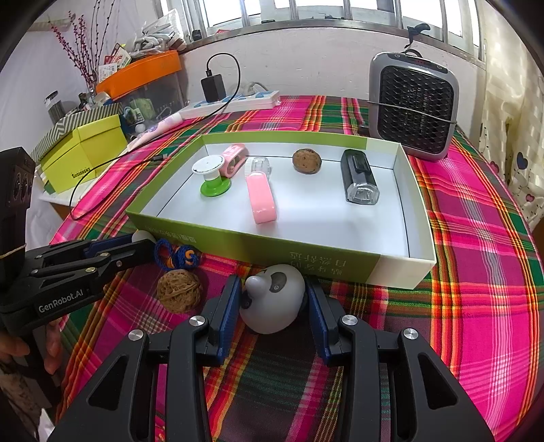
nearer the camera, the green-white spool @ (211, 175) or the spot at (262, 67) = The green-white spool @ (211, 175).
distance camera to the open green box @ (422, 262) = 9.2 cm.
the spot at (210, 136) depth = 24.1 cm.
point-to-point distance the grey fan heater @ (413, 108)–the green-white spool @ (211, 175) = 23.7 cm.
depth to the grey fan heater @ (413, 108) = 16.9 cm.
